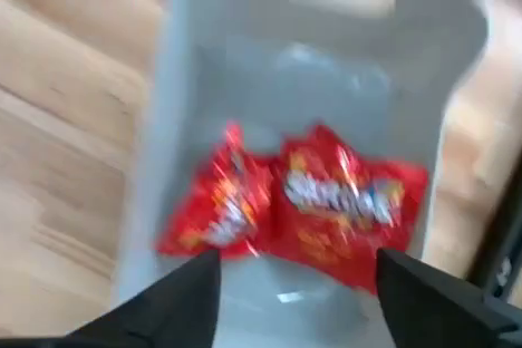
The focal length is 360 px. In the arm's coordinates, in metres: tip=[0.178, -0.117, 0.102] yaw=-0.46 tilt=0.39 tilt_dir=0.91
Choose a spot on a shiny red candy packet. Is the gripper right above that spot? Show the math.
Shiny red candy packet: pixel (219, 221)
Going straight down, the gripper lands at: (275, 237)
Offset right in the picture ≈ -0.029 m
Offset up in the picture ≈ 0.010 m
Picture right, in the arm's axes = (cos(yaw), sin(yaw)) = (cos(-0.46), sin(-0.46)) = (0.896, -0.444)
Picture up, in the arm's axes = (-sin(yaw), cos(yaw)) = (0.444, 0.896)
Move = offset right × picture right + offset up × picture up = -0.029 × (0.896, -0.444) + 0.010 × (0.444, 0.896) = (-0.022, 0.022) m
Target = tip + move = (0.178, -0.117) + (-0.022, 0.022) = (0.156, -0.095) m
Distance to move = √((-0.022)² + 0.022²) = 0.031 m
Lined up (within 0.02 m)? 0.031 ≥ 0.02, so no
